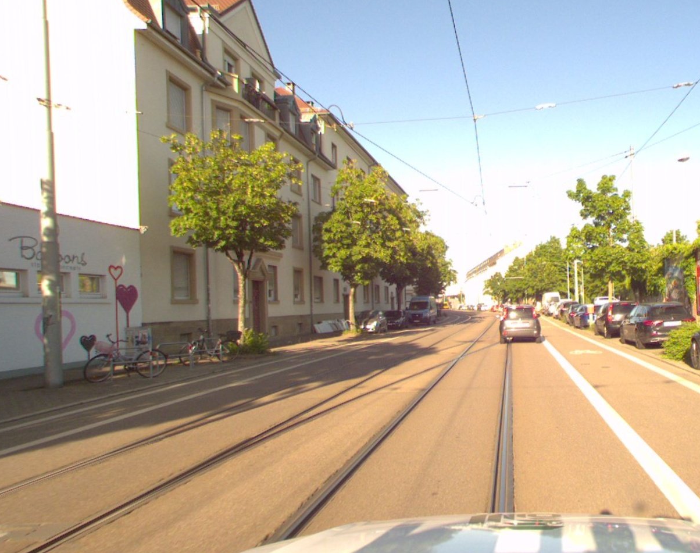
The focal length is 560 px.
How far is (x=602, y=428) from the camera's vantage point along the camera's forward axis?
6140 mm

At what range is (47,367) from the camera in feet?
56.9

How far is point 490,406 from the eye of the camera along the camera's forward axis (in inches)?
323

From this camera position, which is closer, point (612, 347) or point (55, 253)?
point (55, 253)

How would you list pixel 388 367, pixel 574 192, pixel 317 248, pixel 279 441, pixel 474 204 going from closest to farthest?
pixel 279 441 < pixel 388 367 < pixel 474 204 < pixel 574 192 < pixel 317 248

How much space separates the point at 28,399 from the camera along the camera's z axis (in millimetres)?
13238

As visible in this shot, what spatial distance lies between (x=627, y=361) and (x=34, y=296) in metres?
15.1

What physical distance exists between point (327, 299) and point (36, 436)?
30033mm

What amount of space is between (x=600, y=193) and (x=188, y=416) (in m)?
24.2

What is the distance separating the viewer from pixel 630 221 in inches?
1047

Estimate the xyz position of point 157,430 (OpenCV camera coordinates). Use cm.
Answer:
(-241, 206, 851)

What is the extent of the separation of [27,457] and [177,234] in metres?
12.9

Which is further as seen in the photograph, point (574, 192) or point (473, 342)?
point (574, 192)

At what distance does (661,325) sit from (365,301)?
34.9 m

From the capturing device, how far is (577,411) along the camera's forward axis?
7.28 meters

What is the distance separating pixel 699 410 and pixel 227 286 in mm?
21367

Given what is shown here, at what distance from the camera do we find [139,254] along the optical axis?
2116 cm

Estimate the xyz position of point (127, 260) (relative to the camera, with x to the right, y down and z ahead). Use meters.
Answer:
(-6.61, -0.44, 20.57)

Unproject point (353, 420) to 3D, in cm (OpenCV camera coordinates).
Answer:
(11, 196, 797)

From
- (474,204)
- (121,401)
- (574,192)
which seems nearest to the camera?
(121,401)

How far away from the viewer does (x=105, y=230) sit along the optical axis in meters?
19.7

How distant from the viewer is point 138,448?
7353 mm

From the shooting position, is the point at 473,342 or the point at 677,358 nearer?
the point at 677,358
